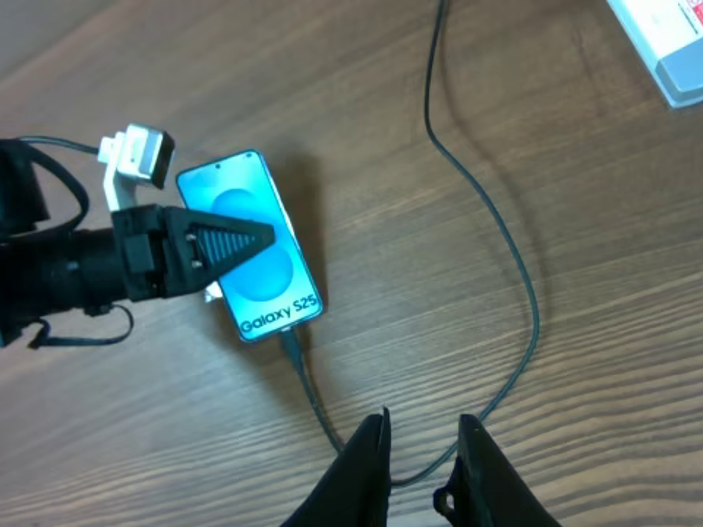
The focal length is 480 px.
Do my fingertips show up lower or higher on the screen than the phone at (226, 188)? lower
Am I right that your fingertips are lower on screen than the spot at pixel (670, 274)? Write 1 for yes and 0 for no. 1
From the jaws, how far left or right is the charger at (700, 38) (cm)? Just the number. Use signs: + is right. 18.2
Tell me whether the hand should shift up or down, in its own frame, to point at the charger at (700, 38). up
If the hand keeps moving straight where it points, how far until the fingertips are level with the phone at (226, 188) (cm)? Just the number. 30.3
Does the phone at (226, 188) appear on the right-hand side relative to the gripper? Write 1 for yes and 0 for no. 0
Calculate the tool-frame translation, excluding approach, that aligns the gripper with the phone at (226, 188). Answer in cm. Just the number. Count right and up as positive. (-16.1, -3.4)
